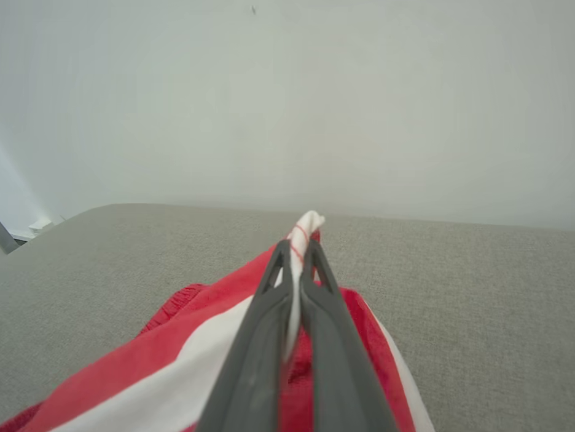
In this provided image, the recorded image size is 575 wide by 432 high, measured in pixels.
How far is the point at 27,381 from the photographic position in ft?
0.806

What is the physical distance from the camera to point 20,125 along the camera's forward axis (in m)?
0.824

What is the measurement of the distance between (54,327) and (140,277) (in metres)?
0.090

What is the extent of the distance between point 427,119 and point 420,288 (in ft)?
0.905

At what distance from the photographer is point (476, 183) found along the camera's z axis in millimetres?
418

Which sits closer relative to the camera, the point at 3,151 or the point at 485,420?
the point at 485,420

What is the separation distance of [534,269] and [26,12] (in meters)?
0.942

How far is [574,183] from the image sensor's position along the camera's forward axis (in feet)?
1.198

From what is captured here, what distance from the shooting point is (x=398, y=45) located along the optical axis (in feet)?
1.279

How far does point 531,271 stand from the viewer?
0.221 metres

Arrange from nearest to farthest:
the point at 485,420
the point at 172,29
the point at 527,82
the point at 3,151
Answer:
the point at 485,420
the point at 527,82
the point at 172,29
the point at 3,151

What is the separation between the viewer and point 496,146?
1.274 ft

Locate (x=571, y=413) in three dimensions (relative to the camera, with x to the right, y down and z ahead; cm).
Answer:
(14.4, 10.0, 13.1)

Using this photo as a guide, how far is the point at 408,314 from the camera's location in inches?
8.26

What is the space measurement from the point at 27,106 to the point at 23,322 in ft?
2.232

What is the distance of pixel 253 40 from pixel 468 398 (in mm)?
502

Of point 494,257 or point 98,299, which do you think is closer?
point 494,257

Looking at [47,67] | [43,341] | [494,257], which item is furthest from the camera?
[47,67]

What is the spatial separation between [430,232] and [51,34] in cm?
79.3

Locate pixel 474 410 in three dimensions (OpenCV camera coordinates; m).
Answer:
(0.100, 0.104, 0.144)

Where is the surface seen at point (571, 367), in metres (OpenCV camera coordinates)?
(0.162, 0.086, 0.150)

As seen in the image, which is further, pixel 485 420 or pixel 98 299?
pixel 98 299

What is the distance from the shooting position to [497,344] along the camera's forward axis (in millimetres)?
173
